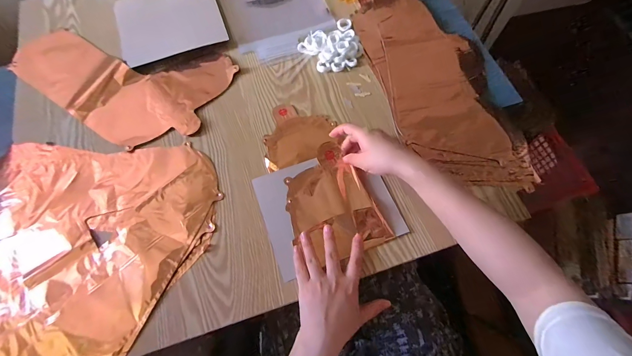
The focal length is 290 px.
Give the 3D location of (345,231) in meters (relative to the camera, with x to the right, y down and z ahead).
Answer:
(0.044, 0.079, 0.435)

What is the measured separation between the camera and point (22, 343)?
1.275 ft

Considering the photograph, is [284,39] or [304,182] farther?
[284,39]

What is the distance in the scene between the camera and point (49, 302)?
0.405 m

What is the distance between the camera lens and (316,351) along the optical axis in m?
0.341

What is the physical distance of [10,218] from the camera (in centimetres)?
46.4

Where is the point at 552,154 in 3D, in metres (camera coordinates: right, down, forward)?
(0.692, -0.069, 0.849)

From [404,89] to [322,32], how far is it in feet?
0.651

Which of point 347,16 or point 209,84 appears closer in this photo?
point 209,84

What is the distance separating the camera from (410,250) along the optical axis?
0.422 m

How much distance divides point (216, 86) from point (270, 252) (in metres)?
0.324

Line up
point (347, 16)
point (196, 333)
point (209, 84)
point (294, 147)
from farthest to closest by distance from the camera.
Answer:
1. point (347, 16)
2. point (209, 84)
3. point (294, 147)
4. point (196, 333)

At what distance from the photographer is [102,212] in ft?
1.496

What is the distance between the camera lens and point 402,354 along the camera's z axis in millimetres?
496

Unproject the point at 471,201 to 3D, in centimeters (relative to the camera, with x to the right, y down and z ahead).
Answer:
(19.4, 2.9, 36.2)

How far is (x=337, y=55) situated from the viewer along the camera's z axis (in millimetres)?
547

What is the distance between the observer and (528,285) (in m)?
0.338

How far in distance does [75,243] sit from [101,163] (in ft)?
0.443

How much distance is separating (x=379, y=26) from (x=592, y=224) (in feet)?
2.116

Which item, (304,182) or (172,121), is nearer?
(304,182)

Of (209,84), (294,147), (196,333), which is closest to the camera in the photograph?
(196,333)

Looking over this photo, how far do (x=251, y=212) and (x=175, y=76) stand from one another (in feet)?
1.036

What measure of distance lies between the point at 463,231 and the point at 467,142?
184 millimetres
